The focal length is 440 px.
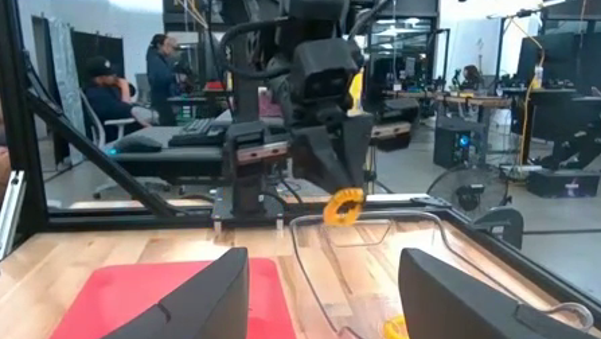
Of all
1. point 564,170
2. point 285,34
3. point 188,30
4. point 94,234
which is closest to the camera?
point 285,34

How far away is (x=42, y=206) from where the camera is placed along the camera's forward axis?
702 millimetres

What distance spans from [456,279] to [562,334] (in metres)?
0.023

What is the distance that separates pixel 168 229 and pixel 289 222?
8.17 inches

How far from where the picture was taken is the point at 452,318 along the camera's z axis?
79mm

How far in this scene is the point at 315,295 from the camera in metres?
0.517

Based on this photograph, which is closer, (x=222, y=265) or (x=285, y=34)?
(x=222, y=265)

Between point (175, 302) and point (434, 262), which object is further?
point (434, 262)

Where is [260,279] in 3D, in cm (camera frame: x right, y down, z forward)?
(-4.4, 11.8, 46.1)

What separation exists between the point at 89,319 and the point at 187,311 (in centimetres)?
39.9

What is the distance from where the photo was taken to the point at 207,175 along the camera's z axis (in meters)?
1.080

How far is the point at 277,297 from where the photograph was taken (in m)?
0.462

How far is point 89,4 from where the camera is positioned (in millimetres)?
4783

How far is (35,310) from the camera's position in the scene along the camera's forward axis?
469 millimetres

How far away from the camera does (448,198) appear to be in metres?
2.892

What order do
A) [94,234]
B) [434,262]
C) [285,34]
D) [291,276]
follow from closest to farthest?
[434,262], [285,34], [291,276], [94,234]

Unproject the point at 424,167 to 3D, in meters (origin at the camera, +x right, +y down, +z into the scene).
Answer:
(1.344, -0.017, 4.801)

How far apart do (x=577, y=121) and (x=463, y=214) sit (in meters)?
3.834

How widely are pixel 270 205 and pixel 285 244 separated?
0.123 m

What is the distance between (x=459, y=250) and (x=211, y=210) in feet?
1.379

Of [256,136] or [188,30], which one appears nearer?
[256,136]

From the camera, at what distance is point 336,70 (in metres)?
0.368

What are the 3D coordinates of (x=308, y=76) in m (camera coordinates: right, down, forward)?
(0.006, -0.076, 0.363)
